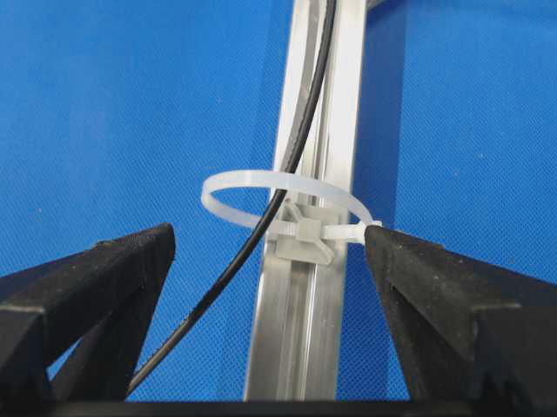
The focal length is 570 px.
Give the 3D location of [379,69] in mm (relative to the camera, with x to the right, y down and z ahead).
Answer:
(47, -66, 255)

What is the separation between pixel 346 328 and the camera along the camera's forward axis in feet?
0.71

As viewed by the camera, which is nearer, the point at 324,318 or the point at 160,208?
the point at 324,318

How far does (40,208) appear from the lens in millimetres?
228

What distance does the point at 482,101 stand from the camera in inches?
9.88

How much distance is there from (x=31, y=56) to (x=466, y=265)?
21.9 centimetres

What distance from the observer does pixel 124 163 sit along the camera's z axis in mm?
236

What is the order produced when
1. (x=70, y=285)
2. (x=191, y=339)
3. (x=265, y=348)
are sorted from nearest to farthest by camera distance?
(x=70, y=285)
(x=265, y=348)
(x=191, y=339)

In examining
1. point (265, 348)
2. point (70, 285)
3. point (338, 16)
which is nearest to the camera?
point (70, 285)

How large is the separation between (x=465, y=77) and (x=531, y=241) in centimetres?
7.9

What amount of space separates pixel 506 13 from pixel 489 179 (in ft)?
0.29

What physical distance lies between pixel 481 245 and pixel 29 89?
20.3cm

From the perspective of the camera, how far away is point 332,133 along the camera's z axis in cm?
21.6

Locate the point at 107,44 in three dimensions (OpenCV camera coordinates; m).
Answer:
(-0.075, -0.078, 0.255)

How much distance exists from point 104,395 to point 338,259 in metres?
0.10

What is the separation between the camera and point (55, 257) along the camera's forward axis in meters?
0.22

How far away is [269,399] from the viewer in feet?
0.60

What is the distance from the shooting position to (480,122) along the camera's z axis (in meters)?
0.25

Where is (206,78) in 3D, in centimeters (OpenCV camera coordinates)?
(-3.0, -6.1, 25.1)

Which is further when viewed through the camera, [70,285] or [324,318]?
[324,318]

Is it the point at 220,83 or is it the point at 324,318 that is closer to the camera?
the point at 324,318

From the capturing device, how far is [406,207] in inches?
9.18

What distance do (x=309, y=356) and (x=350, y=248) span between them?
0.06 metres
